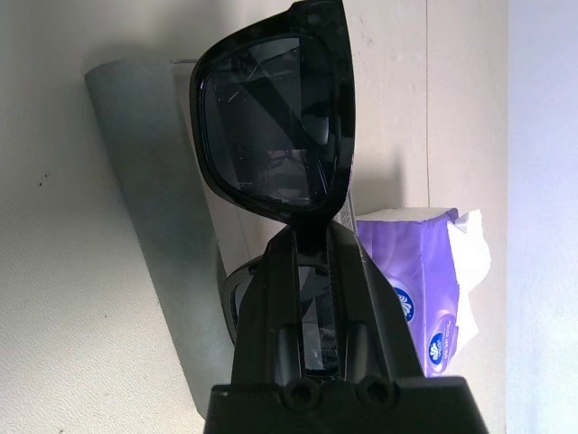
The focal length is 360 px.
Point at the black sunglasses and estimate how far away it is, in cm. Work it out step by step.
Position in the image: (275, 127)
Opposite edges: (267, 18), (278, 221)
Span in the image = √((278 − 267)² + (221 − 18)²) = 203 px
Physical span ≈ 6.4 cm
Depth = focal length × physical span ÷ span in the image = 360 × 6.4 ÷ 203 = 11.3 cm
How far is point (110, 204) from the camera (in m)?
0.149
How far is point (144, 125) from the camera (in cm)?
14.1
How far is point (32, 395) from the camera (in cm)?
12.8
